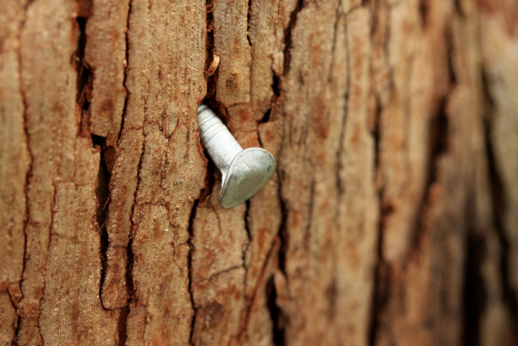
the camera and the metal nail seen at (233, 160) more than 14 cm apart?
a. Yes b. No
b
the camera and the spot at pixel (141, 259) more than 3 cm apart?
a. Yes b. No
a
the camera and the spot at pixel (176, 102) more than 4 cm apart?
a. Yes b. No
a
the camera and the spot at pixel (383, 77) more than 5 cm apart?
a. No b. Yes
b
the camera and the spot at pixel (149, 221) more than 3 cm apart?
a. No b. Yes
b
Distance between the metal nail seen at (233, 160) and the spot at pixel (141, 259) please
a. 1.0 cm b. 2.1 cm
b
